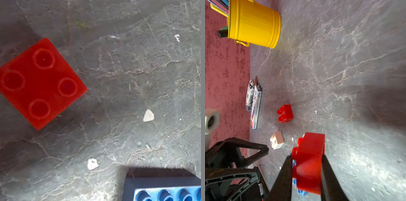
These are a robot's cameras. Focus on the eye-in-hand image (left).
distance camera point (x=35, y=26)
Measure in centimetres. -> 14.1 centimetres
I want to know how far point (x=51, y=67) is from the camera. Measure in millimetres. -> 125 millimetres
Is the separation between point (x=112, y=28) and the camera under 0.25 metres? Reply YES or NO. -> YES
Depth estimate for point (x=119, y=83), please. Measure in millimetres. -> 153 millimetres
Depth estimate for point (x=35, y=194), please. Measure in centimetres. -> 14.7 centimetres
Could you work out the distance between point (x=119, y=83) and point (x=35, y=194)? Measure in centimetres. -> 8.0 centimetres
